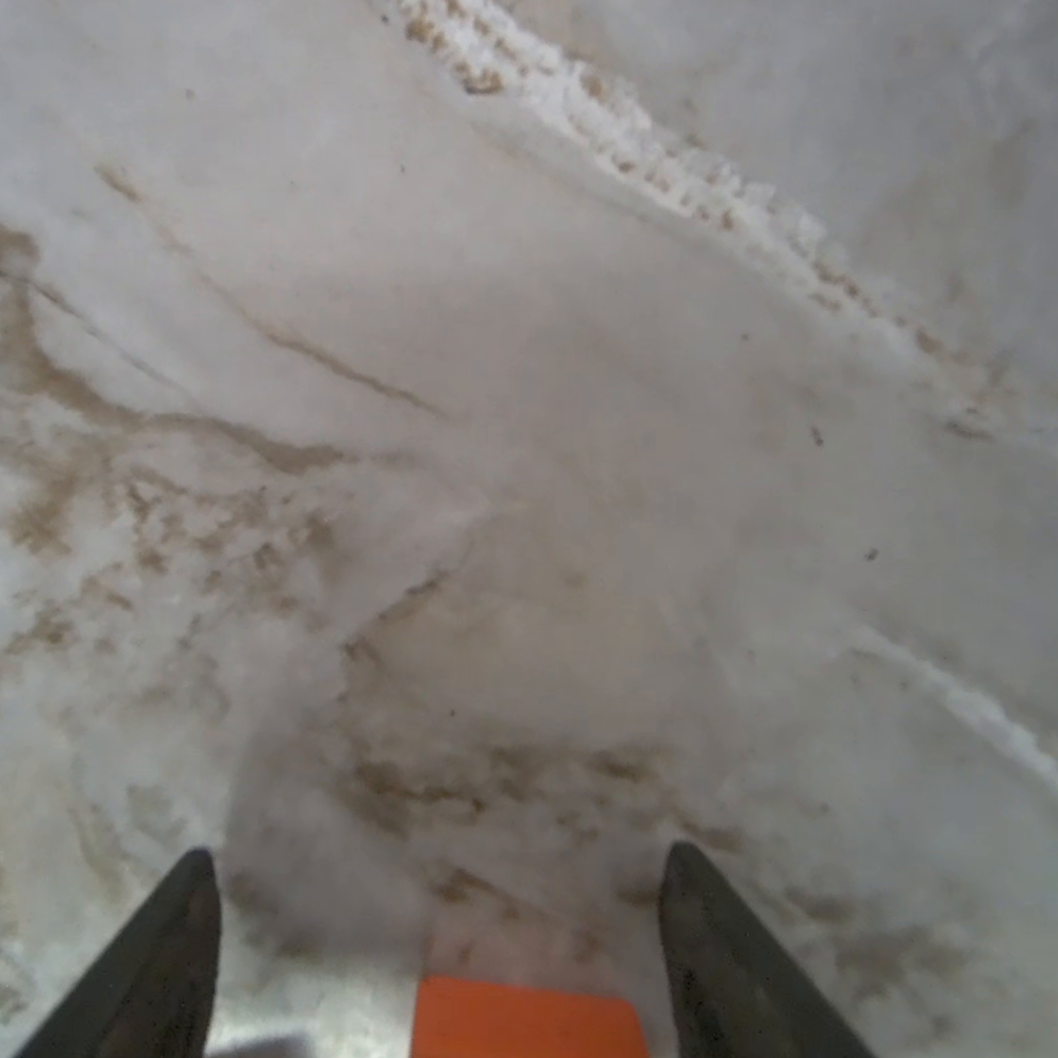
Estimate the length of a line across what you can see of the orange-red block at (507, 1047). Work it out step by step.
True size ≈ 2.9 cm
Edge pixels: (412, 1047), (646, 1047)
Size in the image = 646 − 412 = 234 px
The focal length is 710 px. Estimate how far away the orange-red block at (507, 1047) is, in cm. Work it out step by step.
Distance = focal length × true size / size in the image = 710 × 2.9 / 234 = 8.8 cm
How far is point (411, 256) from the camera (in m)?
0.101
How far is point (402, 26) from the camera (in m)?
0.102
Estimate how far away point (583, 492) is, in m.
0.099
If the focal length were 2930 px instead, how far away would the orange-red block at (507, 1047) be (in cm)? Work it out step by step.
Distance = focal length × true size / size in the image = 2930 × 2.9 / 234 = 36.3 cm
